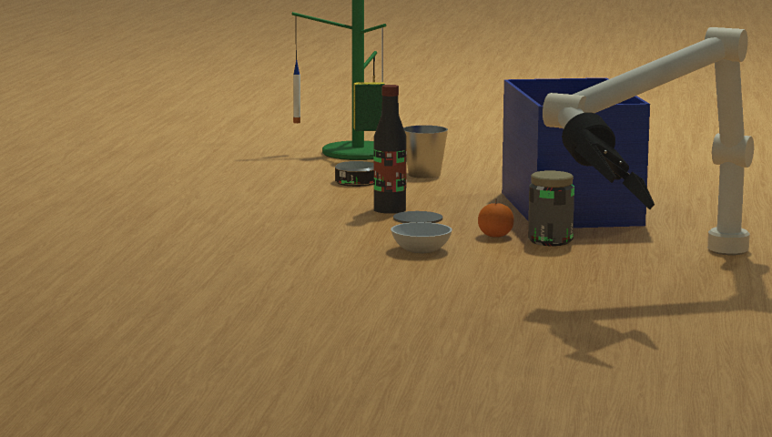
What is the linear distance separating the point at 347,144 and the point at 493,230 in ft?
2.75

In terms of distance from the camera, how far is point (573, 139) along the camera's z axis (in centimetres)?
276.8

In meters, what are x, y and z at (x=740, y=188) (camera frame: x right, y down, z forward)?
(0.590, -0.049, 3.083)

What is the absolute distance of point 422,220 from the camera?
10.862 ft

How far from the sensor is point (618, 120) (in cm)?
324.5

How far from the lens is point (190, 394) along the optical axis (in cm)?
237.6

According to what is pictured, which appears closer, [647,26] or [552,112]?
[552,112]

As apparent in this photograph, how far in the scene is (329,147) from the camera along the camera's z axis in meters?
3.93

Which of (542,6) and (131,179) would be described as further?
(542,6)

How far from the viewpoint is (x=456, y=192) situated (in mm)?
3560

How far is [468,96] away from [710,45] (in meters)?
1.74

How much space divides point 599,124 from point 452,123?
1.53 metres

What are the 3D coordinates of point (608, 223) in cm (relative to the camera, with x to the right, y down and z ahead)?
(39.5, 0.9, 328.5)

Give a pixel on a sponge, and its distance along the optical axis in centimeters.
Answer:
(367, 106), 380.8 centimeters

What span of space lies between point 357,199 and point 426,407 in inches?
47.19

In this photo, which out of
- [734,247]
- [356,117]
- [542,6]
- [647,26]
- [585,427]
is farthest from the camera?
[542,6]

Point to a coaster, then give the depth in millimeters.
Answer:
(418, 217), 3338 millimeters

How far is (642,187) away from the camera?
271.5 cm

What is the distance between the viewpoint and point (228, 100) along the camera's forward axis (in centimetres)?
458.1
